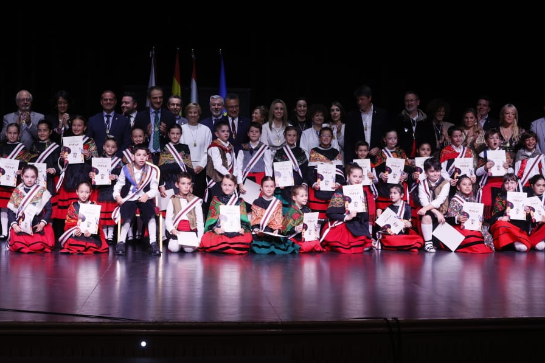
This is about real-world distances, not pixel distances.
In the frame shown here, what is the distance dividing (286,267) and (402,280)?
1.11 metres

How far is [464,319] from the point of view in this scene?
3081mm

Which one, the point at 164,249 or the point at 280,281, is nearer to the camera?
the point at 280,281

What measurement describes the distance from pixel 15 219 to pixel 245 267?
9.00 ft

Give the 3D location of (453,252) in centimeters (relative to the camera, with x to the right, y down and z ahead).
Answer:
(195, 76, 686)

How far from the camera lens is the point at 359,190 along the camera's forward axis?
6971mm

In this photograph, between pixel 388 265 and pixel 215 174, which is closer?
pixel 388 265

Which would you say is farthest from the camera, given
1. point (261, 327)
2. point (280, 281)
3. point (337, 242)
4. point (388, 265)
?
point (337, 242)

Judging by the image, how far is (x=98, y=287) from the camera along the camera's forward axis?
4.25 metres

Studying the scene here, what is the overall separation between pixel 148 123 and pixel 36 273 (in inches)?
113

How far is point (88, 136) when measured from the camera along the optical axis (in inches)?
279

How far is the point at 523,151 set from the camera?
24.5ft

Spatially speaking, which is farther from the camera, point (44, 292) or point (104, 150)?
point (104, 150)

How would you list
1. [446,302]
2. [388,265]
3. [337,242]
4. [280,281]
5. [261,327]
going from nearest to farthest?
1. [261,327]
2. [446,302]
3. [280,281]
4. [388,265]
5. [337,242]

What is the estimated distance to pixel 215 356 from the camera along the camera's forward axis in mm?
2641

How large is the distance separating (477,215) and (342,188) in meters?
1.50

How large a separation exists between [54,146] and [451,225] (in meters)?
4.58

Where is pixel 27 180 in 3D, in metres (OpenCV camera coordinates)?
(-2.59, -0.01, 6.59)

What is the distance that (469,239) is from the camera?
693 cm

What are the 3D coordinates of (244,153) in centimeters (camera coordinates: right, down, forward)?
(-33, -33, 733)

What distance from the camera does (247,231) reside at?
6.70 m

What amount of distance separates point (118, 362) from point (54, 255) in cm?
399

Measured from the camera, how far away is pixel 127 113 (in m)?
7.43
